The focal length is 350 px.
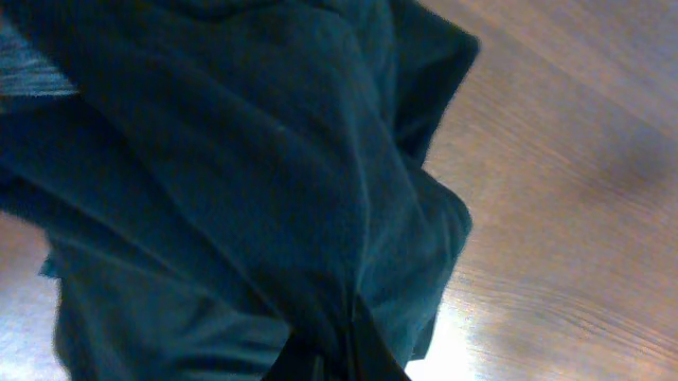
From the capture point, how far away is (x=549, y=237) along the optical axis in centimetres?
41.6

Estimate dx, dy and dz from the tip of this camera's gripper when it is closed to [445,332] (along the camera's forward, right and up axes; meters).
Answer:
(0.307, 0.125, -0.132)

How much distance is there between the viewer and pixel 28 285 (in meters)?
0.288

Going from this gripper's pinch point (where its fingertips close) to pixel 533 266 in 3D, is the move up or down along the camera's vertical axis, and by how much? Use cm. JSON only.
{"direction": "down", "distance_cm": 5.8}

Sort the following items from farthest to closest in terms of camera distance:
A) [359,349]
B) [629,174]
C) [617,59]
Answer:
[629,174] > [617,59] > [359,349]

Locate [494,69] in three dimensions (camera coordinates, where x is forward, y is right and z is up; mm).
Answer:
(358, 161, 128)

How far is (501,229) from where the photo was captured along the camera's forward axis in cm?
39.5

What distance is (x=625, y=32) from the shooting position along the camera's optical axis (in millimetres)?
395

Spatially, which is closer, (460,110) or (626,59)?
(460,110)

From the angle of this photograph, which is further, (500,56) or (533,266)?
(533,266)

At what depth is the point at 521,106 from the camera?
1.225 ft

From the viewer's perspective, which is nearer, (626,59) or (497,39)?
(497,39)

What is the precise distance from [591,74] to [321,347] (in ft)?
1.536

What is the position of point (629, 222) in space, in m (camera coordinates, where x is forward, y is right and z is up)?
(0.448, 0.382, -0.041)

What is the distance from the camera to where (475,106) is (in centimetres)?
35.9

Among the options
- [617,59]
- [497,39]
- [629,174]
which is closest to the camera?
[497,39]

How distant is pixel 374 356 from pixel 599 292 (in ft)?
1.746

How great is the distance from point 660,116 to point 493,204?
10.28 inches

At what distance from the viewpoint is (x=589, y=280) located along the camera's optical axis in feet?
1.469

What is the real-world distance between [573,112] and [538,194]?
0.102m

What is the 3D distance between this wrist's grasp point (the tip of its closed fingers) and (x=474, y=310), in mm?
366

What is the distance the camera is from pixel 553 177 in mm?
402

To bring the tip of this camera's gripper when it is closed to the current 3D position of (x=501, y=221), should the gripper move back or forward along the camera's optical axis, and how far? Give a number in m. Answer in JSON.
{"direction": "forward", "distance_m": 0.298}

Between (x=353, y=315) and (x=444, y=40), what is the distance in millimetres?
239

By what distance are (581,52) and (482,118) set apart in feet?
0.478

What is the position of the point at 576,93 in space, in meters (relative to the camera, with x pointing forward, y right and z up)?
(0.391, 0.272, 0.112)

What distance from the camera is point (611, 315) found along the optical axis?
1.543 ft
